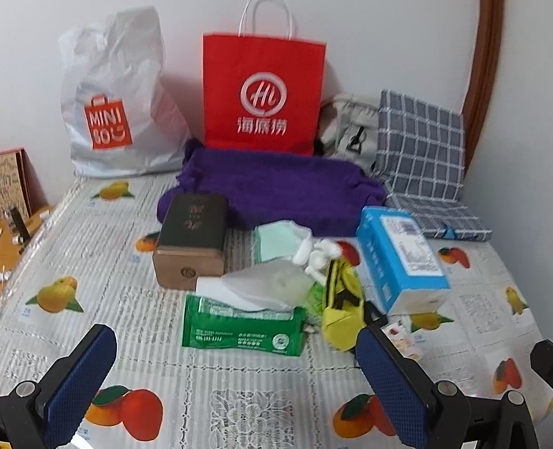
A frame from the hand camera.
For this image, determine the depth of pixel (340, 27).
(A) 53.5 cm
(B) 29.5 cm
(A)
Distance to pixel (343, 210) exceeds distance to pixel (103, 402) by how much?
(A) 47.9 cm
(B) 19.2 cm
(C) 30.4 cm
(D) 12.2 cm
(C)
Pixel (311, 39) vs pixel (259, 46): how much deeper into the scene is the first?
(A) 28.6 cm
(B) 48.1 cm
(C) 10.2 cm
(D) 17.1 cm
(C)
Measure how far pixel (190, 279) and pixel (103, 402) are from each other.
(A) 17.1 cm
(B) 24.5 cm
(A)
